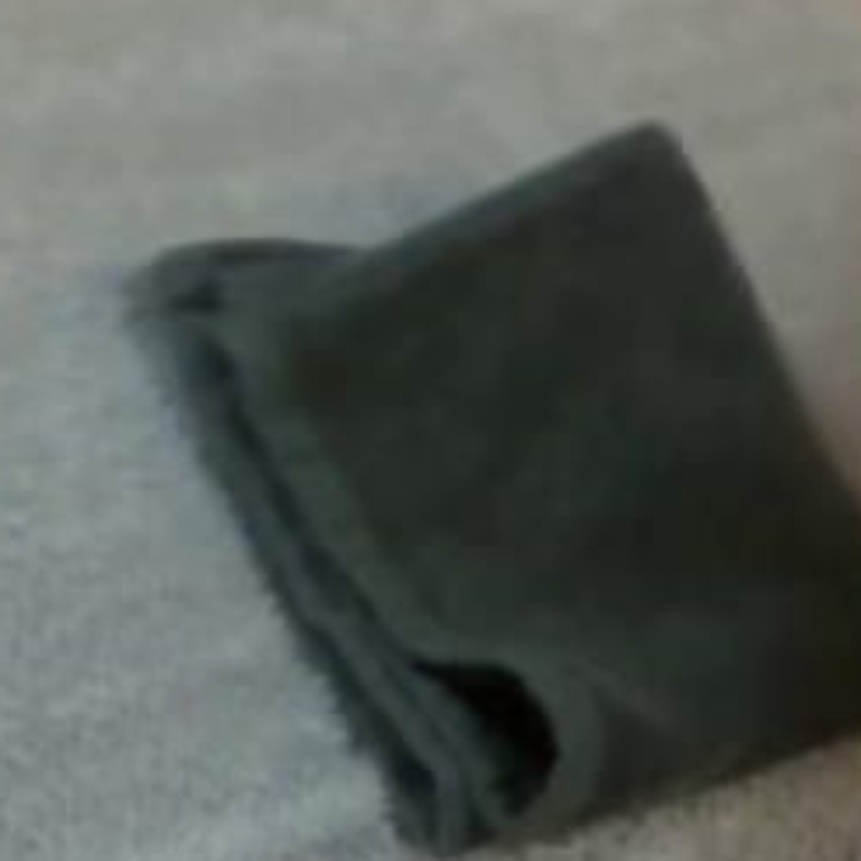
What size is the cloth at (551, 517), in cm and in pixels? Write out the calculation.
Physical span ≈ 13.6 cm
Edge pixels: (410, 234), (687, 788)
Span in the image = √((687 - 410)² + (788 - 234)²) = 619 px
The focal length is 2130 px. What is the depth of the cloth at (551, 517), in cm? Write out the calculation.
Depth = focal length × physical span / span in the image = 2130 × 13.6 / 619 = 46.8 cm
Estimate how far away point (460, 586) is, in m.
0.420
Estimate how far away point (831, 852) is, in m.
0.445
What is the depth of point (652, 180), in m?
0.498
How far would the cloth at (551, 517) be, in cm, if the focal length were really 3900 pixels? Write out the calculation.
Depth = focal length × physical span / span in the image = 3900 × 13.6 / 619 = 85.7 cm
